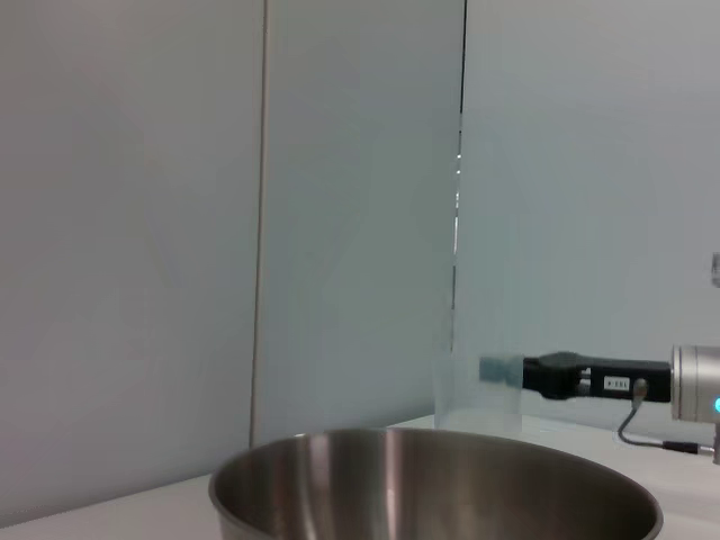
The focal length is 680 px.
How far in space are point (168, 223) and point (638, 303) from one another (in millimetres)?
558

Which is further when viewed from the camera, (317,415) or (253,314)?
(317,415)

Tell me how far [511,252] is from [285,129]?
38.4 centimetres

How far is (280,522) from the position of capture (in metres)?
0.382

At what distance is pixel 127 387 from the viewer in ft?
1.865

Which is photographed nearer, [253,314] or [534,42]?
[253,314]

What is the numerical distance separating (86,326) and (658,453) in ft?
1.959

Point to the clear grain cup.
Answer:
(479, 396)

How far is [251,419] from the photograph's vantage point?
0.677 meters

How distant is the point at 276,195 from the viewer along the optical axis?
0.695 metres

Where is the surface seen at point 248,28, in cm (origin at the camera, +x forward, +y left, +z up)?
(65.8, 9.9, 23.4)

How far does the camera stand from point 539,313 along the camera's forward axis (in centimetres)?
90.4

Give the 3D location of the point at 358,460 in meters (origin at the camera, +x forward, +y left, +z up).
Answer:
(0.430, -0.004, -0.118)

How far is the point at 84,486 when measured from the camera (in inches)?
21.40

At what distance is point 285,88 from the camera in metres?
0.701

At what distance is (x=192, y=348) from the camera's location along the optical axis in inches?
24.35

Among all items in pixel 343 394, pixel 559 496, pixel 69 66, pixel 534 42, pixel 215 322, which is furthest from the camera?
pixel 534 42

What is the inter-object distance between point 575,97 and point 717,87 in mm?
164
